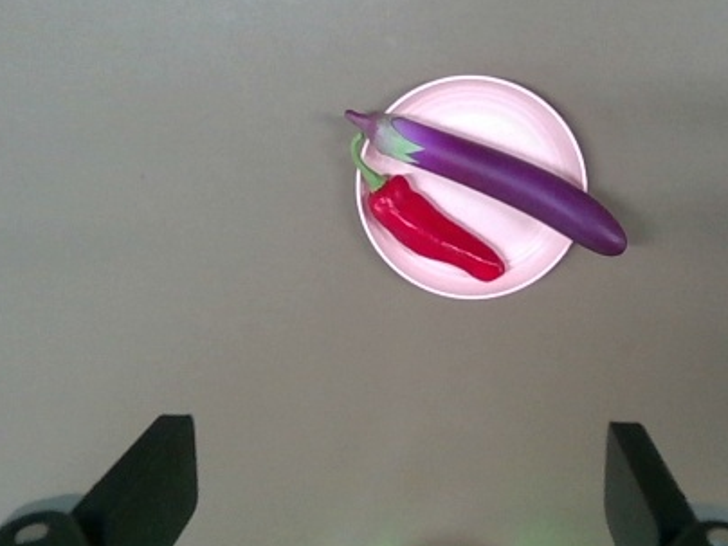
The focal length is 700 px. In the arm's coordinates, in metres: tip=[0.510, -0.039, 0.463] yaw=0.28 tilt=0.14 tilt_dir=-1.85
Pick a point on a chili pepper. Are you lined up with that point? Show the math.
Chili pepper: pixel (409, 217)
Going straight down, the gripper lands at: (470, 171)
Gap right in the picture ≈ -0.054 m
Gap up in the picture ≈ -0.043 m
Picture right, in the arm's axes = (cos(yaw), sin(yaw)) = (cos(0.28), sin(0.28)) = (0.961, 0.276)
Picture up, in the arm's axes = (-sin(yaw), cos(yaw)) = (-0.276, 0.961)
Move = gap right × picture right + gap up × picture up = -0.054 × (0.961, 0.276) + (-0.043) × (-0.276, 0.961) = (-0.040, -0.056) m
Goal = tip + move = (0.510, -0.039) + (-0.040, -0.056) = (0.470, -0.095) m
Length of the move = √((-0.040)² + (-0.056)²) = 0.069 m
Lined up (within 0.02 m)? 0.069 ≥ 0.02, so no
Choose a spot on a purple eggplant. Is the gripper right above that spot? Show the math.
Purple eggplant: pixel (489, 172)
Going straight down, the gripper lands at: (470, 171)
Gap right in the picture ≈ 0.014 m
Gap up in the picture ≈ -0.001 m
Picture right, in the arm's axes = (cos(yaw), sin(yaw)) = (cos(0.28), sin(0.28)) = (0.961, 0.276)
Picture up, in the arm's axes = (-sin(yaw), cos(yaw)) = (-0.276, 0.961)
Move = gap right × picture right + gap up × picture up = 0.014 × (0.961, 0.276) + (-0.001) × (-0.276, 0.961) = (0.014, 0.003) m
Goal = tip + move = (0.510, -0.039) + (0.014, 0.003) = (0.524, -0.036) m
Length of the move = √(0.014² + 0.003²) = 0.014 m
Lined up (within 0.02 m)? 0.014 < 0.02, so yes
